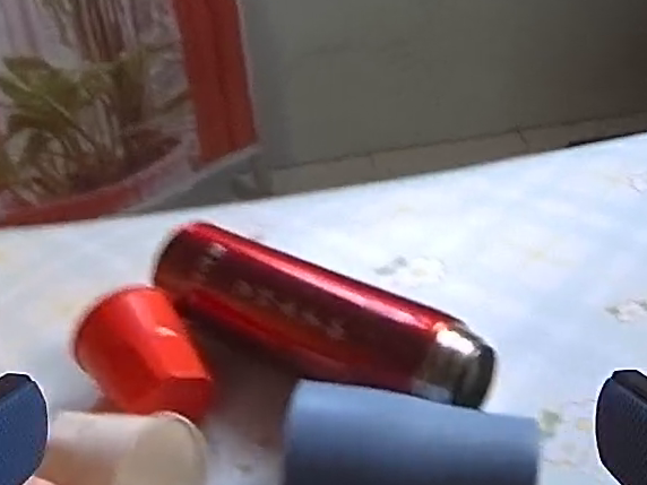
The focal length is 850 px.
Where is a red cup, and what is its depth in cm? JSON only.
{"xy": [141, 353], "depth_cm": 41.6}
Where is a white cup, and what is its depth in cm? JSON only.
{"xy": [136, 466], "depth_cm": 35.2}
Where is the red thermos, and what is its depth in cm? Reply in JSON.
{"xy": [322, 313], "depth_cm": 41.6}
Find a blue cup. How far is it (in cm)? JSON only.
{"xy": [407, 479], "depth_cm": 31.9}
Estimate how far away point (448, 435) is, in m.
0.327
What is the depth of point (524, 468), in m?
0.321
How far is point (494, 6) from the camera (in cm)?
150.2
